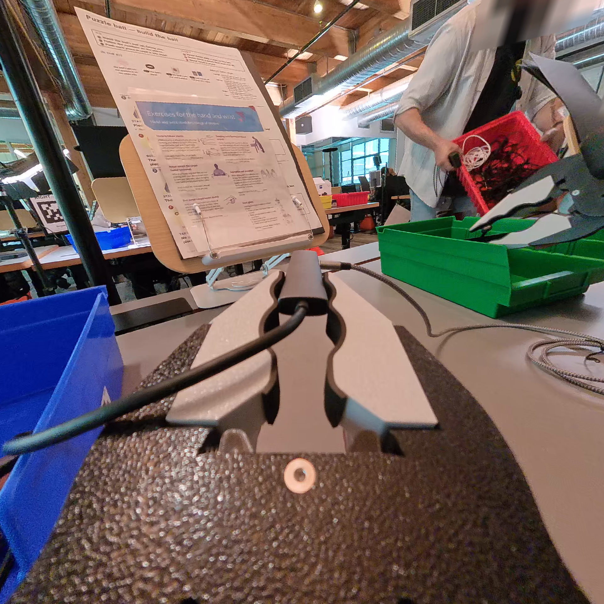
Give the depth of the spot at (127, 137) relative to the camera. 38.5 centimeters.
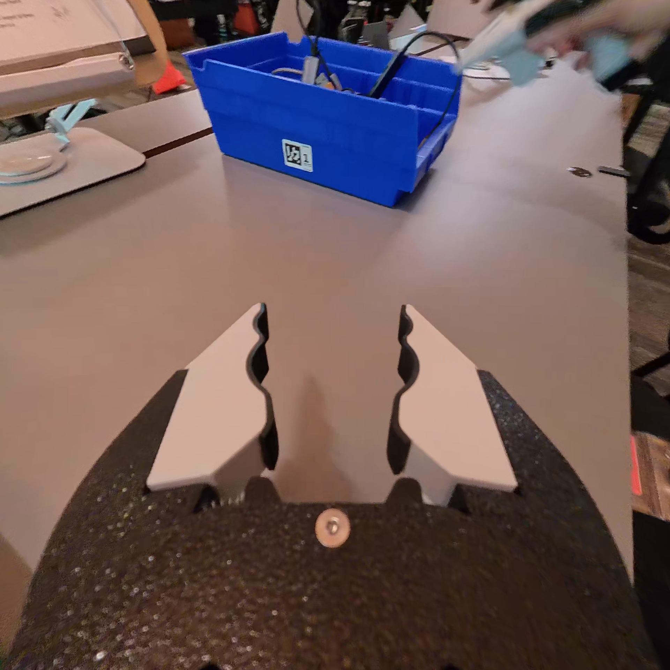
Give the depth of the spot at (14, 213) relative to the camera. 29.4 centimeters.
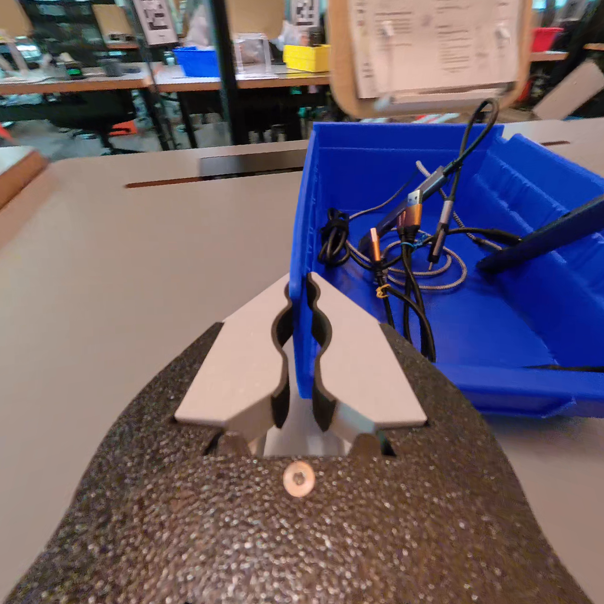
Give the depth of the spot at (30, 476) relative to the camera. 14.9 centimeters.
